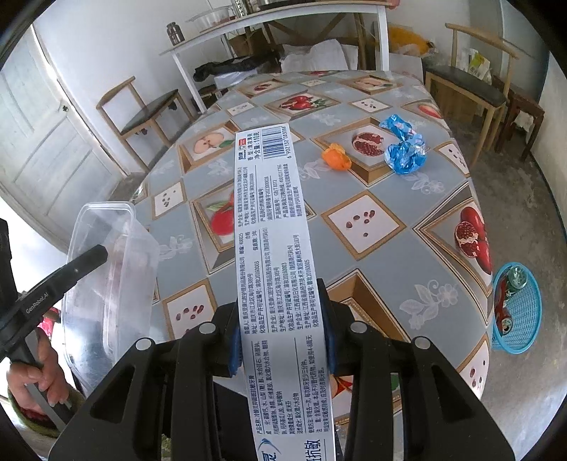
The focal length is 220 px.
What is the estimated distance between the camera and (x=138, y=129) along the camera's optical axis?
3.381 ft

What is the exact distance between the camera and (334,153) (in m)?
0.254

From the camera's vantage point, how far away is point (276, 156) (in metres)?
0.112

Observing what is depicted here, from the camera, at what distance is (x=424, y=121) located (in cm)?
28.9

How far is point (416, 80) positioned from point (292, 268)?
2.207 ft

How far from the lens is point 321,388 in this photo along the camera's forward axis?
0.229 feet

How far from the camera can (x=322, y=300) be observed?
0.304ft

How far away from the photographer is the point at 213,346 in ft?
0.233

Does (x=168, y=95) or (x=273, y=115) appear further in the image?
(x=168, y=95)

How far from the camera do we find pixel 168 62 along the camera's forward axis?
1.233 m

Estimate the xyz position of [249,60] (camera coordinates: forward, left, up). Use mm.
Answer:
(954, 178, 997)

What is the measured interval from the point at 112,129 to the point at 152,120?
34.9 cm

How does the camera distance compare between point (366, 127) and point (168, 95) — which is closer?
point (366, 127)

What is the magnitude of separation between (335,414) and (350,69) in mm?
1640

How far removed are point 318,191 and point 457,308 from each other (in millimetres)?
201

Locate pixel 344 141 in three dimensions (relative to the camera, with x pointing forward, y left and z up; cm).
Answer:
(30.0, -9.7, 14.1)

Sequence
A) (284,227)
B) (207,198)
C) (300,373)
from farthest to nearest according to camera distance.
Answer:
(207,198) > (284,227) > (300,373)
